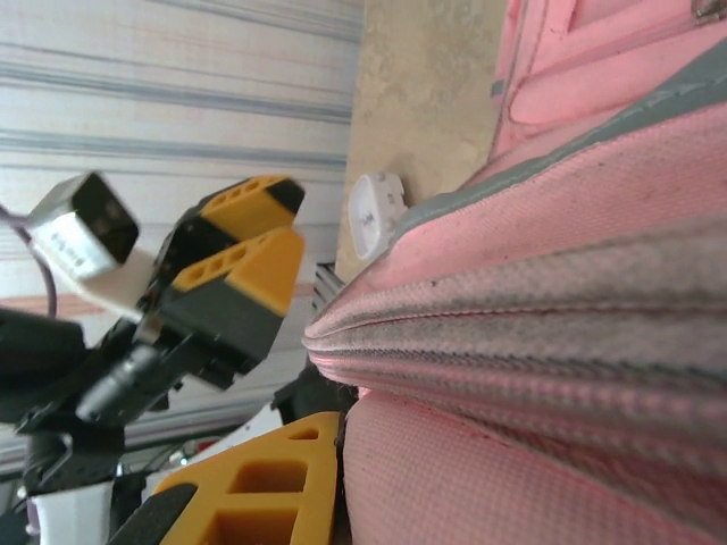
The depth of the spot at pixel <475, 40> exceeds that of the spot at pixel <410, 427> by 33.3 cm.
The depth of the spot at pixel <27, 32> exceeds that of the spot at pixel <483, 420> by 43.9 cm.
The depth of the spot at pixel <90, 95> exceeds that of the spot at pixel <160, 368> by 32.7 cm.
As far as I can tell, the spot at pixel <510, 336> is 6.0 cm from the camera.
